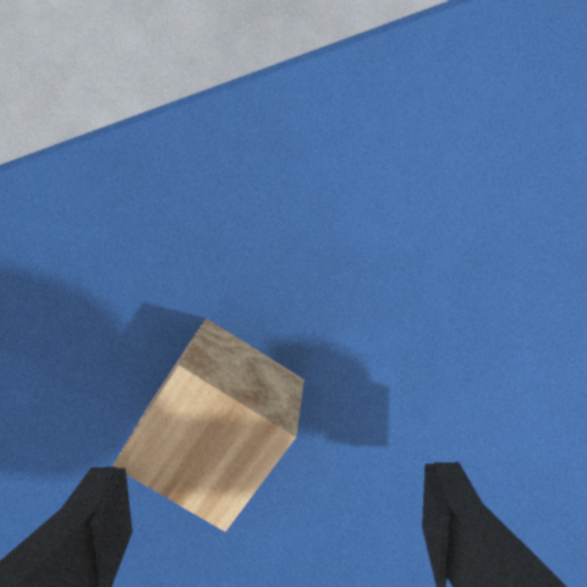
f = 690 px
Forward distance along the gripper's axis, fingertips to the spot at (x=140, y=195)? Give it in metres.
0.041 m
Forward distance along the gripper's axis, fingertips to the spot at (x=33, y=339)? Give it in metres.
0.042 m
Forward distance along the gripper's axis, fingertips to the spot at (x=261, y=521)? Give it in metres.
0.038 m
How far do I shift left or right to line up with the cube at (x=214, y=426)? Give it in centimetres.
1.6 cm to the left
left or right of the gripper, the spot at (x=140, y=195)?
left
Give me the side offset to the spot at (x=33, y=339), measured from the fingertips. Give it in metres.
0.075 m to the left
